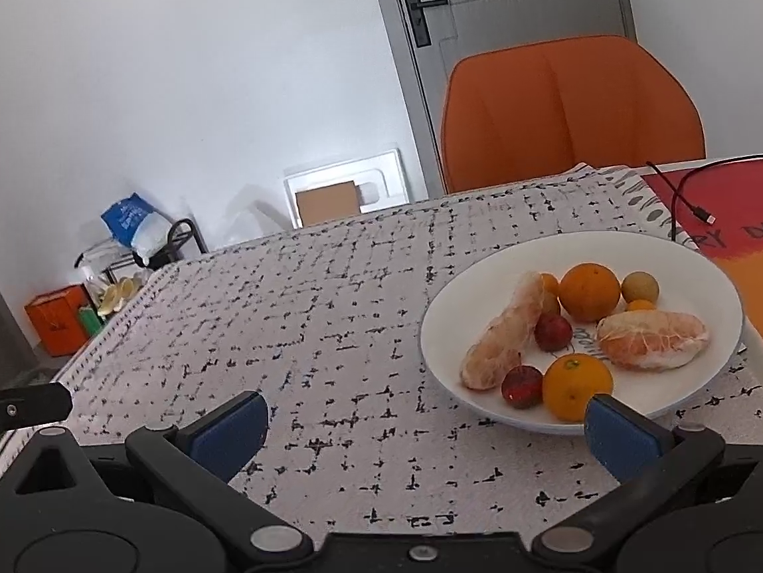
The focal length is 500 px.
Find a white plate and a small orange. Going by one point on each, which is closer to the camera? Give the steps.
White plate: at (694, 286), depth ≈ 29.8 cm
Small orange: at (573, 379), depth ≈ 24.6 cm
Comparison: 24.6 < 29.8
Closer to the camera: small orange
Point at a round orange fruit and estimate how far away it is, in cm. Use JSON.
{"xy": [592, 292], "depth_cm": 31.6}
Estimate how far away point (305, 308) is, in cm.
45.0
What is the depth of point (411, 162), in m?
1.827
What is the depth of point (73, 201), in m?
1.922
